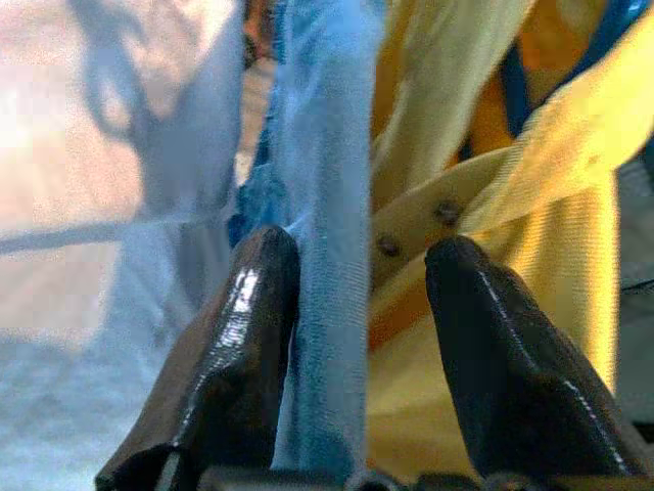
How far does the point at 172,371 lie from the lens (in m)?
0.062

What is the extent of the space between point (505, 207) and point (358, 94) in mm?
47

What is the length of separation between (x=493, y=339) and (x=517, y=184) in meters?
0.048

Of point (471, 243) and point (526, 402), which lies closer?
point (526, 402)

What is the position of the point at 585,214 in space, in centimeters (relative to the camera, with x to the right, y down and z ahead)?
(6.4, -0.6, 10.3)

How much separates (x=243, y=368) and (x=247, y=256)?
2.7 cm

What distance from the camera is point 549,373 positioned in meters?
0.060

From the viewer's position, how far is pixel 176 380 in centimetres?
6.0

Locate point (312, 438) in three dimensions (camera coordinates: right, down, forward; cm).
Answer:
(-0.2, 3.5, 7.3)

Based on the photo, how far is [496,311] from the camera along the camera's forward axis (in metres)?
0.070

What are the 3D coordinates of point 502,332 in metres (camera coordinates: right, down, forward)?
(0.028, 0.015, 0.067)

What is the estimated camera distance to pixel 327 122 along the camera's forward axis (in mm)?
88

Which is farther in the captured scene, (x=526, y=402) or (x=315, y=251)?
(x=315, y=251)

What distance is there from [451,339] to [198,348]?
0.051m

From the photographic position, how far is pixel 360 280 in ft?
0.263

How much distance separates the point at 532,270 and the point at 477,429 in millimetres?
48

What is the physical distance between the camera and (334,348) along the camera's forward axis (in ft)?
0.247

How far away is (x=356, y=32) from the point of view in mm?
90

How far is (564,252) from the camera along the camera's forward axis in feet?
0.341
